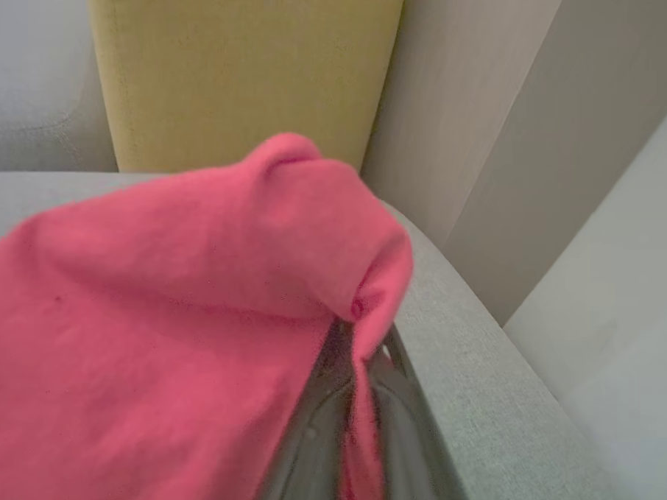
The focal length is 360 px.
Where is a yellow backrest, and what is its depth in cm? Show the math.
Location: (240, 74)
Edge pixels: (101, 86), (383, 86)
Span in the image = 383 - 101 = 282 px
Real span ≈ 30.5 cm
Distance = focal length × real span / span in the image = 360 × 30.5 / 282 = 38.9 cm
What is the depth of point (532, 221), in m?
0.445
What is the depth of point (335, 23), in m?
0.362
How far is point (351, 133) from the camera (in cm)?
46.1
